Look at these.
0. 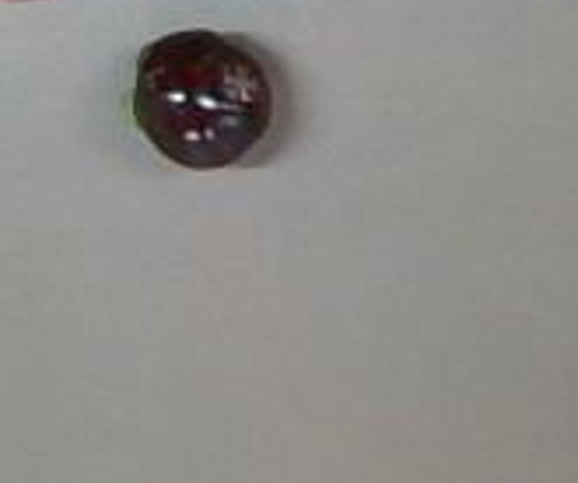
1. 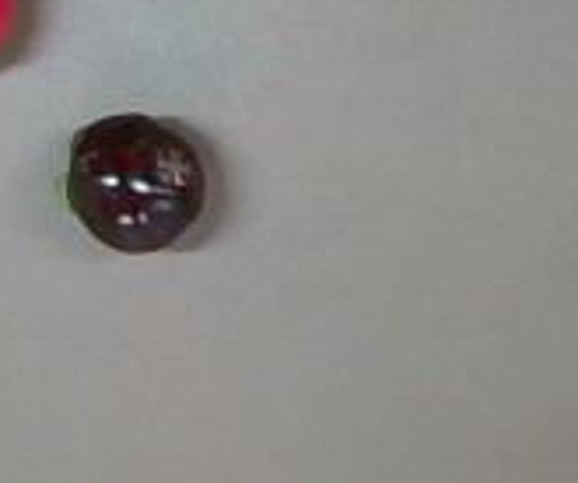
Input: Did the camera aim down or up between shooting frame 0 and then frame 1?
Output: up
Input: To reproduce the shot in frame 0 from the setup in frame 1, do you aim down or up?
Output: down
